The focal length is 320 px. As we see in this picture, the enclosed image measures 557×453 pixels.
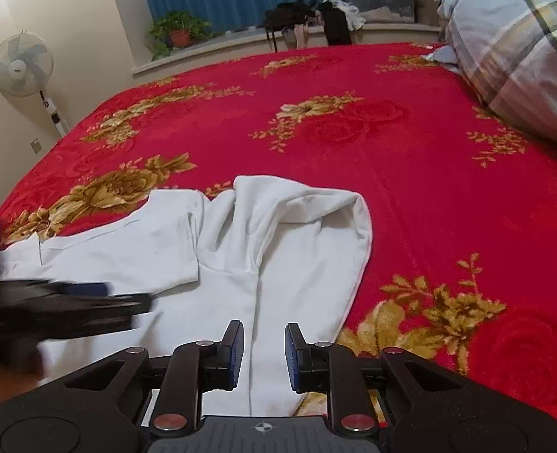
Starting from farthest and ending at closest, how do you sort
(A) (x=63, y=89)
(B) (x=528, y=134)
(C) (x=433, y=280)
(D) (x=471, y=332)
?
(A) (x=63, y=89), (B) (x=528, y=134), (C) (x=433, y=280), (D) (x=471, y=332)

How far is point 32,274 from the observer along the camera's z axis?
0.38 metres

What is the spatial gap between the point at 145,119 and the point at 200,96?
185mm

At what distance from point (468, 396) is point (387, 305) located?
0.23 meters

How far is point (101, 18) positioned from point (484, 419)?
2.27 meters

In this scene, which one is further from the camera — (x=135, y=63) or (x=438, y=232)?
(x=135, y=63)

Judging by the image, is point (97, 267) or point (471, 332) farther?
point (97, 267)

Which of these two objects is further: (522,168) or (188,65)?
(188,65)

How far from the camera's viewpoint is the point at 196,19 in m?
1.87

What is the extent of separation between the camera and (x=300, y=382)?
8.9 cm

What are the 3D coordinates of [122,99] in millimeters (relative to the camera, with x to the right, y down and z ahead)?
(-681, -579, 1220)

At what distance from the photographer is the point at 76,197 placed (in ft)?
1.87

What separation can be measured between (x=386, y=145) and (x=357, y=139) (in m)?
0.06

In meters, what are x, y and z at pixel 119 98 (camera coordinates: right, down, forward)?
(-0.720, -0.609, 1.264)

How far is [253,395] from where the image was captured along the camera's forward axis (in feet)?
0.73

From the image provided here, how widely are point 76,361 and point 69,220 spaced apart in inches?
13.28

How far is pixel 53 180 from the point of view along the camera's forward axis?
26.99 inches

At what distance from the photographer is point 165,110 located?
90.6 cm

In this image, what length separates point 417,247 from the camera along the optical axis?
32.9 centimetres

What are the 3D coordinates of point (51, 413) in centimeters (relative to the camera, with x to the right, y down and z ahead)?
(-4.8, 3.8, 4.6)

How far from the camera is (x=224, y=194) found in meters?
0.40

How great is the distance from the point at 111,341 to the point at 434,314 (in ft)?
1.03

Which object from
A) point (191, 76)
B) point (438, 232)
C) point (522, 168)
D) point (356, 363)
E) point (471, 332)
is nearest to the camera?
point (356, 363)
